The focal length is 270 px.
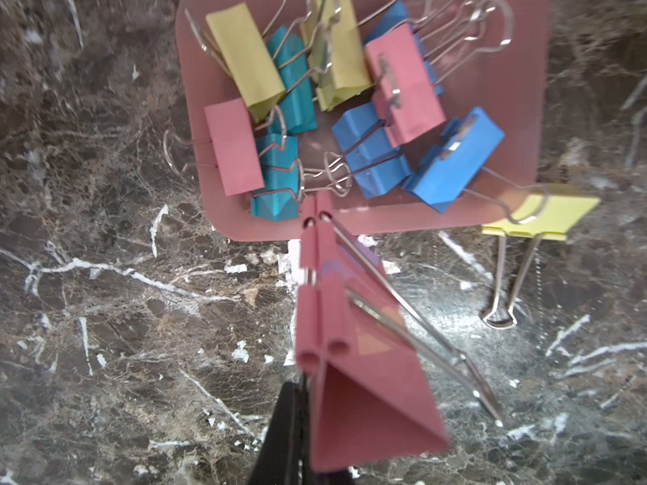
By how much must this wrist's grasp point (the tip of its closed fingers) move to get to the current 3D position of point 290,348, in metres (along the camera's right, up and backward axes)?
(-0.020, -0.032, -0.128)

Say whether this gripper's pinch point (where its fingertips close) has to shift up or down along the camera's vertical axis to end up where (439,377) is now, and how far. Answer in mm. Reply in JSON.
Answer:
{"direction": "down", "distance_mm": 49}

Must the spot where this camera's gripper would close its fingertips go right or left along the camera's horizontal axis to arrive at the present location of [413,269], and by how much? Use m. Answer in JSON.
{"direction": "right", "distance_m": 0.073}

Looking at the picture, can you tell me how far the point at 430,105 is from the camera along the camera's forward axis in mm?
148

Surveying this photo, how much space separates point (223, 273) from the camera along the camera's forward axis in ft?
0.693

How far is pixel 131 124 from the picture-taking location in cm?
19.0

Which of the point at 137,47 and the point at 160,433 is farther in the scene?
the point at 160,433

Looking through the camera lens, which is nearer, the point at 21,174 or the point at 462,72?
the point at 462,72

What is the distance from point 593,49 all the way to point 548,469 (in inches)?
11.16

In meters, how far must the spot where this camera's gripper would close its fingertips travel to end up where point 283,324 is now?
0.126

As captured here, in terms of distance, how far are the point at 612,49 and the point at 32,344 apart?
48.8 cm

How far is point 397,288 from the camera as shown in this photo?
0.207m

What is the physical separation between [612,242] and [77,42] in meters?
0.390

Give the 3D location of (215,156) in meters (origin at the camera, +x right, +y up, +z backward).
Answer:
(-0.067, 0.049, -0.161)

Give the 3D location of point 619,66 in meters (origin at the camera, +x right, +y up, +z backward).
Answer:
(0.172, 0.096, -0.174)

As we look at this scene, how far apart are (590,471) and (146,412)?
377 millimetres

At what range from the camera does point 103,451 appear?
0.257 m

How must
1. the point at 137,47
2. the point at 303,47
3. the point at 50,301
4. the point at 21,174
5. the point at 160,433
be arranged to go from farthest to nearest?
1. the point at 160,433
2. the point at 50,301
3. the point at 21,174
4. the point at 137,47
5. the point at 303,47

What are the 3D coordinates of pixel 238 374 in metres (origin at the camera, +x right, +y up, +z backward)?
(-0.074, -0.107, -0.230)

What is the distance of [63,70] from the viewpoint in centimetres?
18.4

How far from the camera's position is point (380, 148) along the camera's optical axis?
6.75 inches

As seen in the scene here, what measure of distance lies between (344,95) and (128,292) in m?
0.224

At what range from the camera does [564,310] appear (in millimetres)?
206

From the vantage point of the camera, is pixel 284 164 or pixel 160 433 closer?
pixel 284 164

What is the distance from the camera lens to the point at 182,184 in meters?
0.198

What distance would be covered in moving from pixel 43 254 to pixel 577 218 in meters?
0.398

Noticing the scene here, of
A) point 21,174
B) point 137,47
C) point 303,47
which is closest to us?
point 303,47
